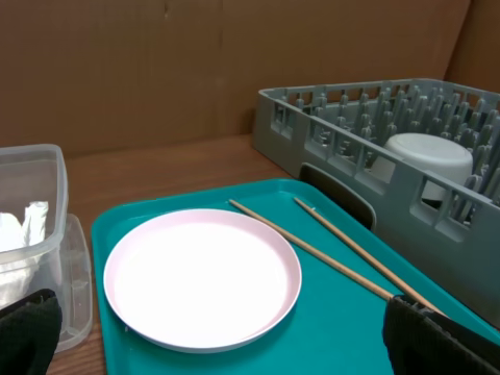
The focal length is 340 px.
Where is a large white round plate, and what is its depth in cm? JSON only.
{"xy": [203, 276], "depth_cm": 33.6}
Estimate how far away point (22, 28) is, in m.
0.47
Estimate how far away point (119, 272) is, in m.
0.32
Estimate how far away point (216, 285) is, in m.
0.33
